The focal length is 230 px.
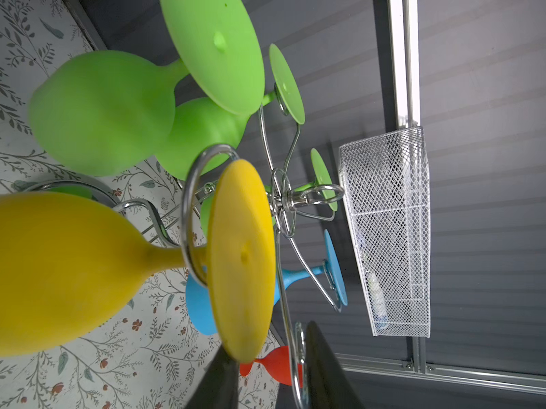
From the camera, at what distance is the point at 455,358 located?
68.7 cm

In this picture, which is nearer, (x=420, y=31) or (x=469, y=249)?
(x=420, y=31)

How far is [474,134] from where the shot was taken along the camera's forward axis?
1.170 ft

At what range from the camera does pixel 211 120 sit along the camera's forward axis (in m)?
0.25

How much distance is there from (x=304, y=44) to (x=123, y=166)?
0.31 metres

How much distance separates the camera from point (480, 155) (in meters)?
0.37

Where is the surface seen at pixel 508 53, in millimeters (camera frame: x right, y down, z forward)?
(307, -184, 298)

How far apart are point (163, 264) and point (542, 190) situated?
55.9 cm

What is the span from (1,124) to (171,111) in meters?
0.27

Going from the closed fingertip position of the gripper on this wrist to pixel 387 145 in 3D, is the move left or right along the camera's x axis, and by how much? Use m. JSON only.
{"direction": "right", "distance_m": 0.181}

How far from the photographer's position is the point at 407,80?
0.32 m

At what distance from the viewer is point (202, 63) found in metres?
0.11

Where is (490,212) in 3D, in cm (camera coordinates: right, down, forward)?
(39.5, 1.4, 41.5)

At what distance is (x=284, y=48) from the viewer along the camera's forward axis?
359mm

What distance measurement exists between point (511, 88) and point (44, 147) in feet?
1.74

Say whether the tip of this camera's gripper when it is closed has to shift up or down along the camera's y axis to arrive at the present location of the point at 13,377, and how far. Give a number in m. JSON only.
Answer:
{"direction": "down", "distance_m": 0.129}

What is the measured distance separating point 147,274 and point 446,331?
80.0 cm

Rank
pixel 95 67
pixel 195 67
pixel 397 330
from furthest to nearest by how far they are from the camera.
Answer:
pixel 397 330
pixel 95 67
pixel 195 67

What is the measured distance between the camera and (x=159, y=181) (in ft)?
1.53

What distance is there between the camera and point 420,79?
0.34 metres

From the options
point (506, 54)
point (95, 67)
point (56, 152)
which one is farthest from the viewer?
point (506, 54)

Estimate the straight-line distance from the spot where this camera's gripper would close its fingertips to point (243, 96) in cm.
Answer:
11.9

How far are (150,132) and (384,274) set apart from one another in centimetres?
43.7

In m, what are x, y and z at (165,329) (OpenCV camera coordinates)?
(-0.202, 0.220, 0.431)

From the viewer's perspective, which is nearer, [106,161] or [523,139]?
[106,161]

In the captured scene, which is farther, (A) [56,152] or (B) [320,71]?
(B) [320,71]

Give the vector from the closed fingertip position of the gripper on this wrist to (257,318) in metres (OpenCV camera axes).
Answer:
(-0.006, -0.006, 0.002)
